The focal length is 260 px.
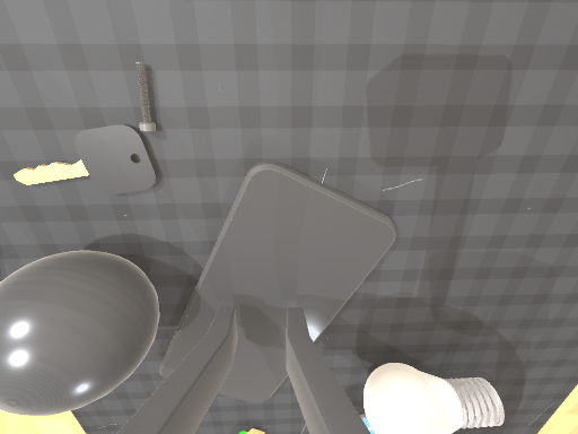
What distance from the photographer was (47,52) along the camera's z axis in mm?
95

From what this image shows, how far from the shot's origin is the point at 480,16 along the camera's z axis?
0.094 m

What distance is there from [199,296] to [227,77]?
0.344 ft

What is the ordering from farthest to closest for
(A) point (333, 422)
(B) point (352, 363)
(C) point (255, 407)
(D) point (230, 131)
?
(C) point (255, 407)
(B) point (352, 363)
(D) point (230, 131)
(A) point (333, 422)

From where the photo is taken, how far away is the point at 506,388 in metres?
0.200

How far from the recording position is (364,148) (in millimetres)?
114

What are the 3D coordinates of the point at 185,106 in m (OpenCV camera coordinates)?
(-0.041, -0.044, 0.104)

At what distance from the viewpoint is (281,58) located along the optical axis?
0.098 metres

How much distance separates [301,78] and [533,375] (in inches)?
10.30

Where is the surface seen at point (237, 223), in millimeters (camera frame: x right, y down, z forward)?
(-23, 3, 119)

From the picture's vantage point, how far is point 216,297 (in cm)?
13.9

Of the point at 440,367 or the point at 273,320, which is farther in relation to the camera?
the point at 440,367

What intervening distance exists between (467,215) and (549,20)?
79 mm

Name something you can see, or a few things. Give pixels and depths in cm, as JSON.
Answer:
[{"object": "key", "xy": [103, 162], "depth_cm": 11.0}, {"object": "bolt", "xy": [145, 101], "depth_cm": 9.9}, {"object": "ball", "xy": [72, 330], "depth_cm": 8.8}, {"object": "bulb", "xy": [428, 402], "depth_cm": 14.7}, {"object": "phone", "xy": [279, 269], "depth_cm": 13.2}]

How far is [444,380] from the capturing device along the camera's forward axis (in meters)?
0.166

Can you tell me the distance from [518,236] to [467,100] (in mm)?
81

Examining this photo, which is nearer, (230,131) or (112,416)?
(230,131)

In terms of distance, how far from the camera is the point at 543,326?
6.69 inches
